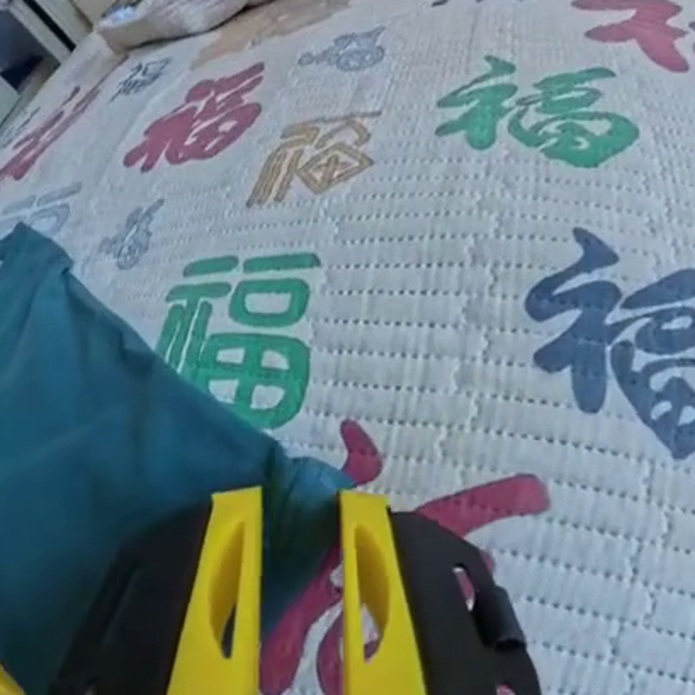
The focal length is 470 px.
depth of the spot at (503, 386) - 19.5 cm
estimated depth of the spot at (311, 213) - 27.7 cm
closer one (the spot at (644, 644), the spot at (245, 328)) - the spot at (644, 644)
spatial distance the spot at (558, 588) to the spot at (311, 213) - 22.7 cm
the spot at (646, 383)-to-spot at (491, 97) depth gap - 11.3 cm
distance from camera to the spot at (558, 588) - 15.1 cm
